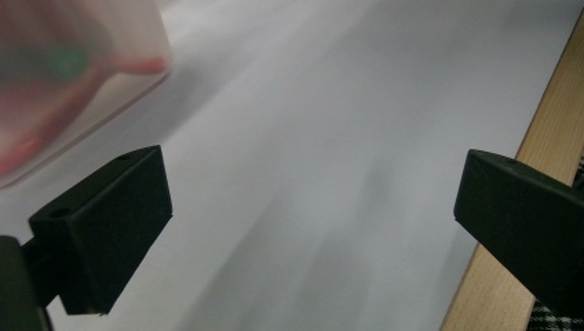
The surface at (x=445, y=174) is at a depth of 147 mm.
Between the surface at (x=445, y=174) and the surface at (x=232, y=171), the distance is 107 mm.
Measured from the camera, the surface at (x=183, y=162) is 158 mm away.
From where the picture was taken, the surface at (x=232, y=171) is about 153 mm away.
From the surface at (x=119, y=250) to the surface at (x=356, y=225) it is 96 mm.
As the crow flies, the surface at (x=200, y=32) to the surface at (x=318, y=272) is 187 mm.
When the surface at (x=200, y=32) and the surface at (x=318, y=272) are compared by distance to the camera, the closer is the surface at (x=318, y=272).
